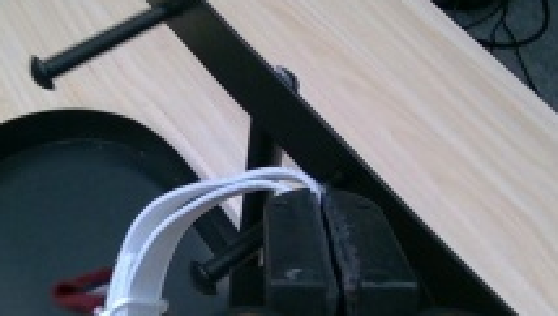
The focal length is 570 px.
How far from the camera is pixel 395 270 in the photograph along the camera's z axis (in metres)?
0.077

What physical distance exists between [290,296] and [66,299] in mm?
247

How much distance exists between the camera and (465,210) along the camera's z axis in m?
0.352

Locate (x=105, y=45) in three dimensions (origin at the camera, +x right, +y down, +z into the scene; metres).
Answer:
(-0.043, -0.028, 0.142)

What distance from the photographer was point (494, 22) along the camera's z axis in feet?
4.788

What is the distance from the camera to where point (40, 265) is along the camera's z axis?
296 mm

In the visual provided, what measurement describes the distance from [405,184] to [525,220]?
7.6 centimetres

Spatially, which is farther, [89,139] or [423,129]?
[423,129]

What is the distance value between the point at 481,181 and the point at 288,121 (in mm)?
274

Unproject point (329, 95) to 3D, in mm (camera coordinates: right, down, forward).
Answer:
(34, -42, 390)

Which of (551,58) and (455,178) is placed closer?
(455,178)

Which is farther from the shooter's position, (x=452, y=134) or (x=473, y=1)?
(x=473, y=1)

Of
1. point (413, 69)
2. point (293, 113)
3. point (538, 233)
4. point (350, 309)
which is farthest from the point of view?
point (413, 69)

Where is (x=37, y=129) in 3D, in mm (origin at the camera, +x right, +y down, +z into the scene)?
(-138, -16, 321)

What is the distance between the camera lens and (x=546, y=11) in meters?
1.502

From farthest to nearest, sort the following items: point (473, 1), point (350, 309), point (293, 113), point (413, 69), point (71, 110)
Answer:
point (473, 1) → point (413, 69) → point (71, 110) → point (293, 113) → point (350, 309)

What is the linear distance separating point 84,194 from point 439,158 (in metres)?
0.222

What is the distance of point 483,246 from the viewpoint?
338 mm

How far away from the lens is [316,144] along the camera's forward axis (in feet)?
0.377

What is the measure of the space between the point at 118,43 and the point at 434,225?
24.9 cm

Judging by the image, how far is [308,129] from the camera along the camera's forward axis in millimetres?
114

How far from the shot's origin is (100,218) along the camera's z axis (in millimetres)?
316

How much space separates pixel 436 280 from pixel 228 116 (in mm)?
283
